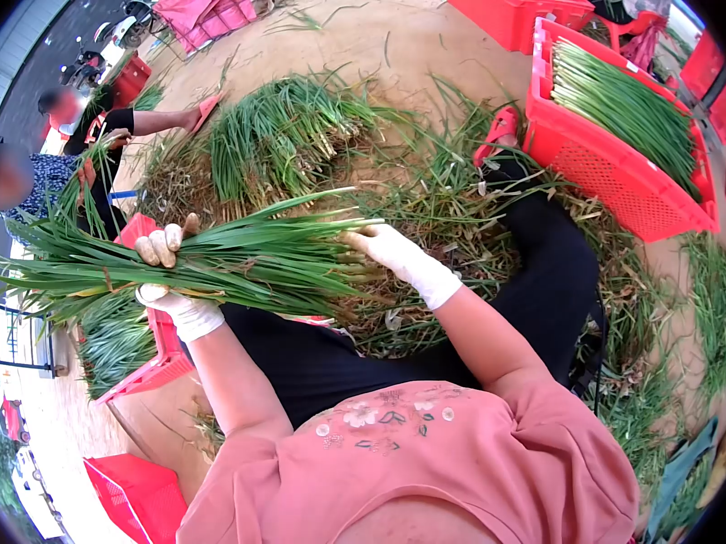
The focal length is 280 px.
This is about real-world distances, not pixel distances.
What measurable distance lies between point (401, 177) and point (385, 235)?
1.322 ft

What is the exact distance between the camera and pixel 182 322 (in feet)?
0.91

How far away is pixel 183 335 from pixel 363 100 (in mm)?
821

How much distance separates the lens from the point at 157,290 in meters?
0.21

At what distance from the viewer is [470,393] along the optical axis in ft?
0.81

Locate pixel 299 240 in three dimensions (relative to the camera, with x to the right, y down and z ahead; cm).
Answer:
(-8.5, -4.2, 36.8)

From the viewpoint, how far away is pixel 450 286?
35.2cm

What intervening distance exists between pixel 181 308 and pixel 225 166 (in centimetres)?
73.5

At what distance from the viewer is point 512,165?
57.0 cm

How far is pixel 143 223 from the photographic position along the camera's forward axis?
55.0 cm

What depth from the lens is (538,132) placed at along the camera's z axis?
0.46 m

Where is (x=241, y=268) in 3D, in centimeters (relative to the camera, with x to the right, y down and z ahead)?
(-12.8, -0.4, 27.7)

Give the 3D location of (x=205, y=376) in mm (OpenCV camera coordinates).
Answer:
(-195, 131, 289)

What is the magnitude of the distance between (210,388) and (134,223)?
585mm

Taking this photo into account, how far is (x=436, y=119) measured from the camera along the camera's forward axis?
0.74 meters

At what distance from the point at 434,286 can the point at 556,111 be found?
449mm

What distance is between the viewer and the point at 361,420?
0.786ft

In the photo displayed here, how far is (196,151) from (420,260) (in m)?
1.06
